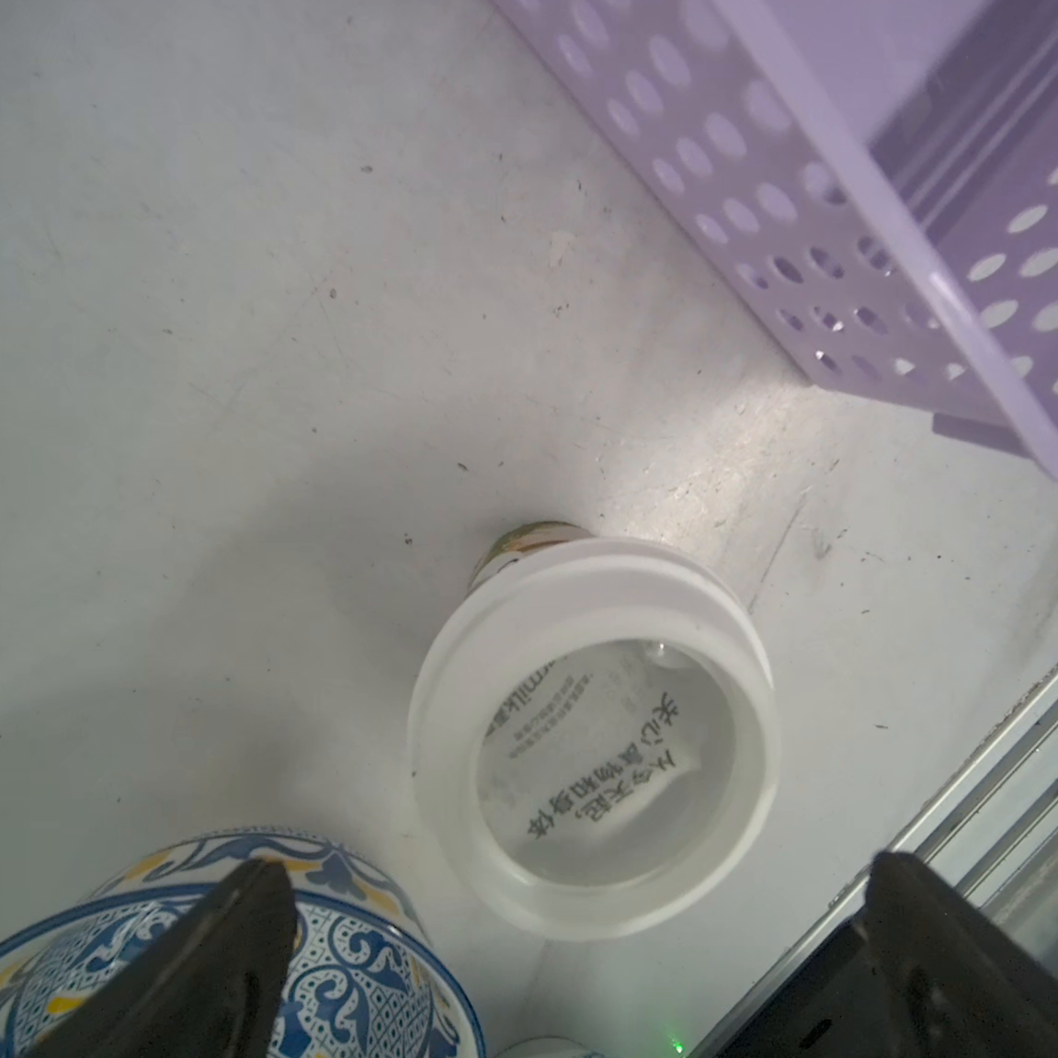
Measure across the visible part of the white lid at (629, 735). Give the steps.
Real size: about 6.6 cm
Edges: (410, 751), (775, 725)
Size in pixels = sqrt((775 - 410)^2 + (751 - 725)^2) = 366 px
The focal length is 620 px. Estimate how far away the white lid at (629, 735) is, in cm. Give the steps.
Depth = focal length * real size / size in pixels = 620 * 6.6 / 366 = 11.2 cm
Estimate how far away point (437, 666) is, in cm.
11.2
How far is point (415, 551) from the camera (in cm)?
16.8
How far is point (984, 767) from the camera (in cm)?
24.2
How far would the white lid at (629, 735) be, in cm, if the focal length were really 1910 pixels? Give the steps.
Depth = focal length * real size / size in pixels = 1910 * 6.6 / 366 = 34.4 cm
